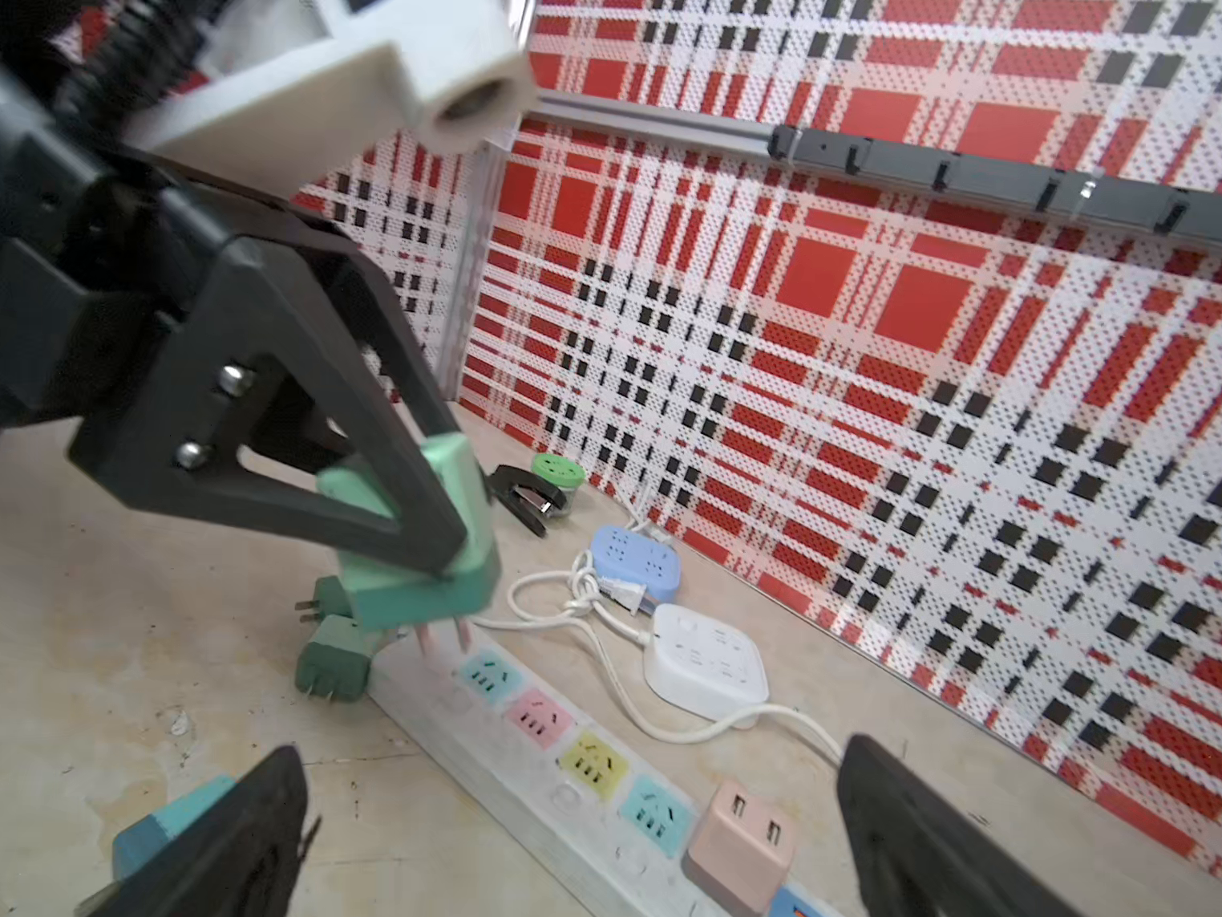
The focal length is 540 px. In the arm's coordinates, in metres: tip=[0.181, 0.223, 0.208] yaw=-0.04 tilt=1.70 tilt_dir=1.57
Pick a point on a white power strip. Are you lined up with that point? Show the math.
White power strip: pixel (568, 790)
Going straight down, the gripper lands: below the picture
Error right in the picture ≈ 0.054 m
Error up in the picture ≈ 0.154 m
Picture right, in the arm's axes = (cos(yaw), sin(yaw)) = (cos(-0.04), sin(-0.04)) = (0.999, -0.040)
Picture up, in the arm's axes = (-sin(yaw), cos(yaw)) = (0.040, 0.999)
Move = error right · picture right + error up · picture up = 0.054 · (0.999, -0.040) + 0.154 · (0.040, 0.999) = (0.060, 0.152) m
Goal = tip + move = (0.181, 0.223) + (0.060, 0.152) = (0.241, 0.375) m
Distance to move = √(0.060² + 0.152²) = 0.163 m
Lined up (within 0.02 m)? 0.163 ≥ 0.02, so no
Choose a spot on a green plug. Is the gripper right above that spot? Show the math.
Green plug: pixel (339, 653)
Going straight down, the gripper lands: below the picture
Error right in the picture ≈ -0.096 m
Error up in the picture ≈ 0.212 m
Picture right, in the arm's axes = (cos(yaw), sin(yaw)) = (cos(-0.04), sin(-0.04)) = (0.999, -0.040)
Picture up, in the arm's axes = (-sin(yaw), cos(yaw)) = (0.040, 0.999)
Move = error right · picture right + error up · picture up = -0.096 · (0.999, -0.040) + 0.212 · (0.040, 0.999) = (-0.087, 0.216) m
Goal = tip + move = (0.181, 0.223) + (-0.087, 0.216) = (0.094, 0.439) m
Distance to move = √((-0.087)² + 0.216²) = 0.233 m
Lined up (within 0.02 m)? 0.233 ≥ 0.02, so no
